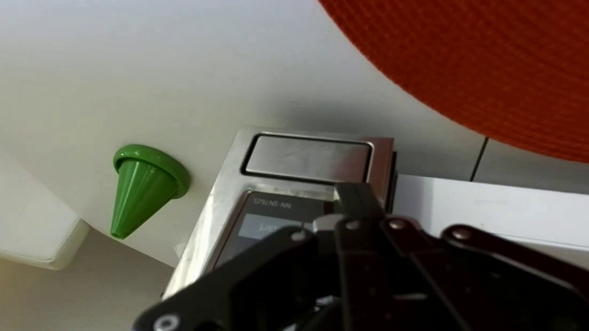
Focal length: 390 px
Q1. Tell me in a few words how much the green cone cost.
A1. Can't tell from the photo.

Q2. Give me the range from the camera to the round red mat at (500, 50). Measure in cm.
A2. 17.5

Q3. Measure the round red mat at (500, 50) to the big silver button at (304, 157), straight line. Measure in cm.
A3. 10.2

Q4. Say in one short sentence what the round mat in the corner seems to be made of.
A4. It seems to be made of woven fabric or cord.

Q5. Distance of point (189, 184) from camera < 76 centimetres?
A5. yes

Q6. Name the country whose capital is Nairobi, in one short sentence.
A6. Nairobi is the capital of Kenya.

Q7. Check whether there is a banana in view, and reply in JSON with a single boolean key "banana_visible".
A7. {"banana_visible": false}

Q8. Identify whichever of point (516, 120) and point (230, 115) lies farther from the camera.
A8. point (230, 115)

